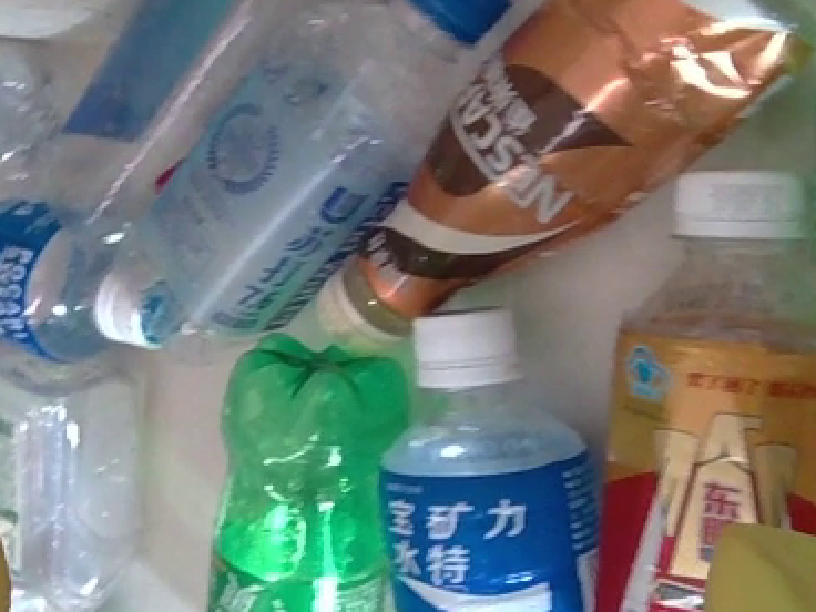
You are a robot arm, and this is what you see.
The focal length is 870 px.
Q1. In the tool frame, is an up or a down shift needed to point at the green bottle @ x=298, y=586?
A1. down

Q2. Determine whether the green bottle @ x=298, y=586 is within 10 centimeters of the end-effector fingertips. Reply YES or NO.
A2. NO

